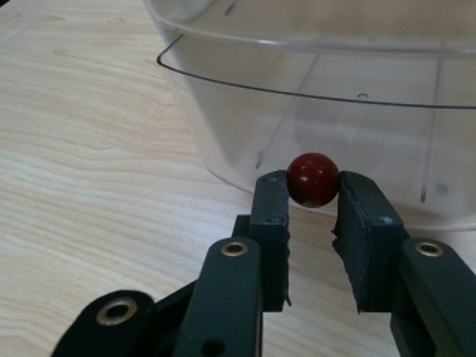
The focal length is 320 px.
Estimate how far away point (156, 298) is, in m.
0.165
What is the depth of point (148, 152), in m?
0.223
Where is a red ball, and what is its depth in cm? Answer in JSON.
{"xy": [311, 170], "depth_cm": 10.4}
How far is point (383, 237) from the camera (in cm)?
7.5
